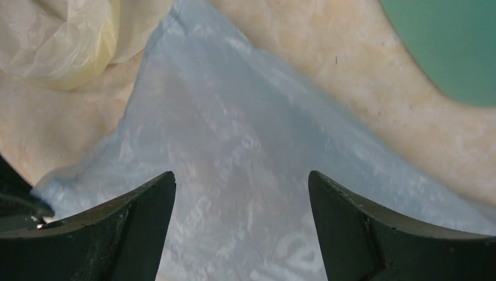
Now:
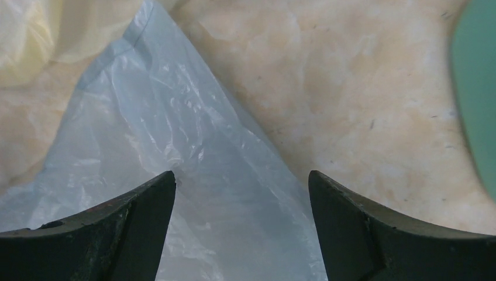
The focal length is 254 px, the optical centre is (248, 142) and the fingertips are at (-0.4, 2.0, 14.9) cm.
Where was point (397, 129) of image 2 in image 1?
[356, 60]
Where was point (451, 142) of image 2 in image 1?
[401, 60]
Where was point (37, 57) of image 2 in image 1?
[106, 53]
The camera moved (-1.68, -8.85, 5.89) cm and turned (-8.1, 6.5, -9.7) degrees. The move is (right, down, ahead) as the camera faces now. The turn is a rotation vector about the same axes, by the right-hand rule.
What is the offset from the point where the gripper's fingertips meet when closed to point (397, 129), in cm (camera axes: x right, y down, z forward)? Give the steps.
Same point in image 1: (356, 60)
Lens distortion: small
Corrected for the turn = (356, 60) rotated by (8.1, -6.5, 9.7) degrees = (343, 41)
Disparity in y = 41 − 129 = -88 px
Pixels from centre = 41 − 142 = -101 px
Depth = (focal length × move down − pixels from centre × move ahead) ÷ disparity = (254 × (-8.85) − (-101) × 5.89) ÷ (-88) = (-2247.9 − (-594.89)) ÷ (-88) = -1653.01 ÷ (-88) = 18.8 cm
Right of the camera = (x − centre x) × depth ÷ focal length = (397 − 248) × 18.8 ÷ 254 = 11.0 cm
Down from the camera = (y − centre y) × depth ÷ focal length = (129 − 142) × 18.8 ÷ 254 = -1.0 cm
From the fingertips = (right, down, depth) − fingertips = (11.0, -1.0, 18.8) − (-0.4, 2.0, 14.9) = (11.4, -3.0, 3.9) cm
Would the fingertips close on that exact spot? no
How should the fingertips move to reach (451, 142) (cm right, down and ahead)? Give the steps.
Same point in image 1: (401, 60)
Lens distortion: small
Corrected for the turn = (401, 60) rotated by (8.1, -6.5, 9.7) degrees = (385, 50)
Disparity in y = 50 − 142 = -92 px
Pixels from centre = 50 − 142 = -92 px
Depth = (focal length × move down − pixels from centre × move ahead) ÷ disparity = (254 × (-8.85) − (-92) × 5.89) ÷ (-92) = (-2247.9 − (-541.88)) ÷ (-92) = -1706.02 ÷ (-92) = 18.5 cm
Right of the camera ≈ 15.0 cm
Down from the camera ≈ 0.0 cm
From the fingertips = (right, down, depth) − fingertips = (15.0, 0.0, 18.5) − (-0.4, 2.0, 14.9) = (15.4, -2.0, 3.6) cm
Would the fingertips close on that exact spot? no
